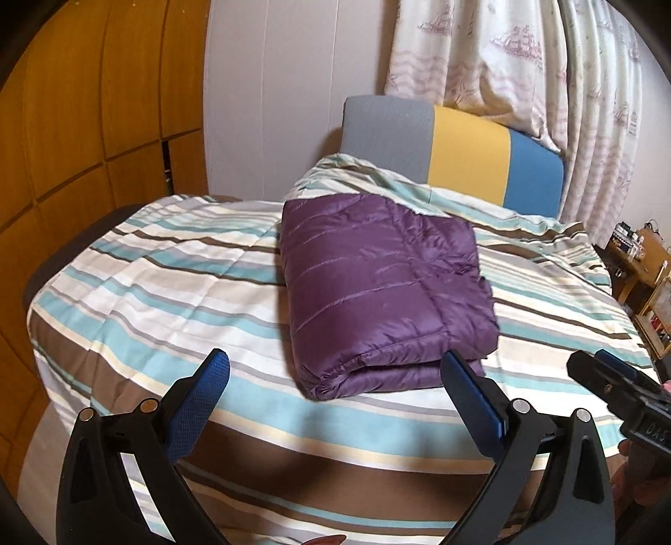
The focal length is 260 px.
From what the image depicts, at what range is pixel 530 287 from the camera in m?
0.446

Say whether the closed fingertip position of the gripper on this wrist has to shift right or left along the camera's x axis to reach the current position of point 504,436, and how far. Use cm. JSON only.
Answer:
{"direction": "right", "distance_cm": 5.4}

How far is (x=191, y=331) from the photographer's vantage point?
0.294 metres

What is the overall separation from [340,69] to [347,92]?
139 mm

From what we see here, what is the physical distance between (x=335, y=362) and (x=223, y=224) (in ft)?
1.403

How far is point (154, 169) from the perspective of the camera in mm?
1003

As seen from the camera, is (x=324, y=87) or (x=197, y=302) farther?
(x=324, y=87)

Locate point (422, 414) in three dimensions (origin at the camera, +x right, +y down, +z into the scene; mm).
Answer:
(90, 141, 236)

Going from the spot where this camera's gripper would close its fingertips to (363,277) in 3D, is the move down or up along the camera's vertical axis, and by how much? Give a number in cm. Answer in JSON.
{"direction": "up", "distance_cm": 3.8}

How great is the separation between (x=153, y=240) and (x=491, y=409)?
607mm

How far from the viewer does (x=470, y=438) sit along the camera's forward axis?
0.210 metres

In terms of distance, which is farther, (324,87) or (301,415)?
(324,87)

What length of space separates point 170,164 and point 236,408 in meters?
1.428

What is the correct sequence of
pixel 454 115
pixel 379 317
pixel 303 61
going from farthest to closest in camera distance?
pixel 303 61, pixel 454 115, pixel 379 317

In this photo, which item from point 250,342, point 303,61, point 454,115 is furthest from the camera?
point 303,61

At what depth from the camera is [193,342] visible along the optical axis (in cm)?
28.1

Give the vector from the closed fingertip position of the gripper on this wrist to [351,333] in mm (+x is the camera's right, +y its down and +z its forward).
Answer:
(13, 10, 86)

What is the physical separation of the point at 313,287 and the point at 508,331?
1.055 ft

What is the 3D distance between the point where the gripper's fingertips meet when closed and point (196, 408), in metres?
0.075

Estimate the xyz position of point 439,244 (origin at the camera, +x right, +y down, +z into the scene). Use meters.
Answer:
(0.142, -0.049, 0.336)

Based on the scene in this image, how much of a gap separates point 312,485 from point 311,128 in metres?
1.470

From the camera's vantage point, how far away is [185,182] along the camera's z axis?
50.73 inches

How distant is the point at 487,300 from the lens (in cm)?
25.6

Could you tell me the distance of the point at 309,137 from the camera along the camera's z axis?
50.10 inches

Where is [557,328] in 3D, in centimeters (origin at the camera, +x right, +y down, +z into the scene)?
(42.2, 9.2, 35.5)

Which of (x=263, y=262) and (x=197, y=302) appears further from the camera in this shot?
(x=263, y=262)

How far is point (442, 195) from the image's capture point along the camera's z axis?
940mm
